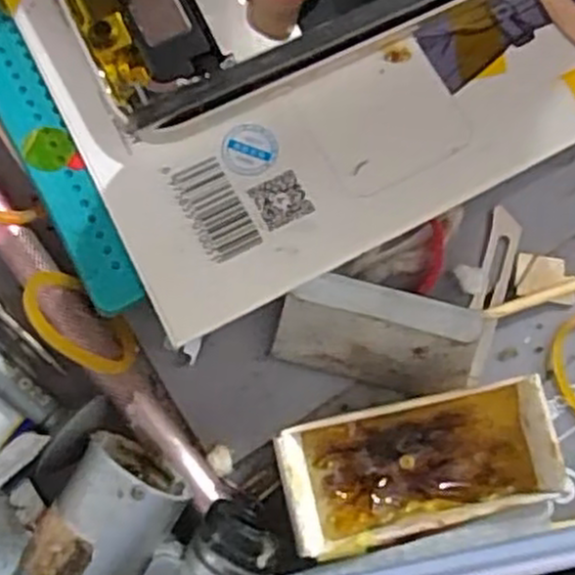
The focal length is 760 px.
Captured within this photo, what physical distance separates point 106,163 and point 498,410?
8.9 cm

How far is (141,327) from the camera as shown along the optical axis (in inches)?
6.02

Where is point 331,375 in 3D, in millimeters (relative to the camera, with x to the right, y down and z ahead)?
(8, 17, 154)

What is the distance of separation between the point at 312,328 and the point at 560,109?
0.225 ft

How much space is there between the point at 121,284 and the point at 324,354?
4.2cm

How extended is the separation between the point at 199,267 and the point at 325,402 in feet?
0.12

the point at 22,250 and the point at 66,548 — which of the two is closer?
the point at 66,548

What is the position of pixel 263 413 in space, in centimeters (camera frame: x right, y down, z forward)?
(-0.5, 2.4, 15.2)

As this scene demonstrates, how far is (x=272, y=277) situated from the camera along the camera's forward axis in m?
0.15

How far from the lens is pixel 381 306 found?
151 millimetres

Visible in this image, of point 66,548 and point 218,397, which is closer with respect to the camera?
point 66,548

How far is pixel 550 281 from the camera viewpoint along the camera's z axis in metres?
0.16

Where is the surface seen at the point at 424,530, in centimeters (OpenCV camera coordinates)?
(2.3, 4.1, 13.4)

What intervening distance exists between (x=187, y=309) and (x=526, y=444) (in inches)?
2.61

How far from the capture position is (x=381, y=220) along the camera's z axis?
5.95 inches

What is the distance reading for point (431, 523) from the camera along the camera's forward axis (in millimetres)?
134

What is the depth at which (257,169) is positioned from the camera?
0.504 feet

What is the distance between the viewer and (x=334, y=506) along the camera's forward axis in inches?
5.47

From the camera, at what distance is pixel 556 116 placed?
15.7 centimetres
